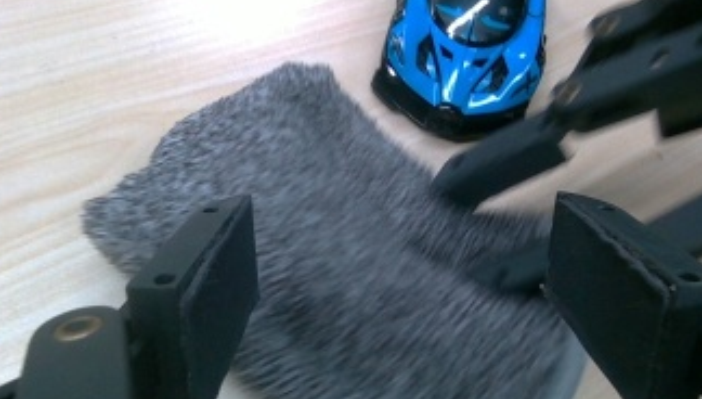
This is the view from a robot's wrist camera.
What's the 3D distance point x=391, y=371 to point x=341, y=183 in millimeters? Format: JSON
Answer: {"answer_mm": 52}
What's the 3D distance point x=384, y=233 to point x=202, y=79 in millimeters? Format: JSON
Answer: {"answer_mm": 116}
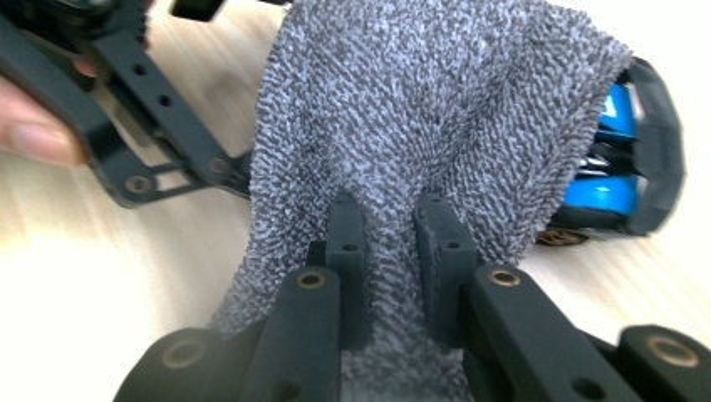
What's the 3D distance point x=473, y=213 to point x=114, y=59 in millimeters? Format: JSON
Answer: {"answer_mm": 105}
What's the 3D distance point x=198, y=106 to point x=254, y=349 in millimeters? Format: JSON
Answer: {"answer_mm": 141}
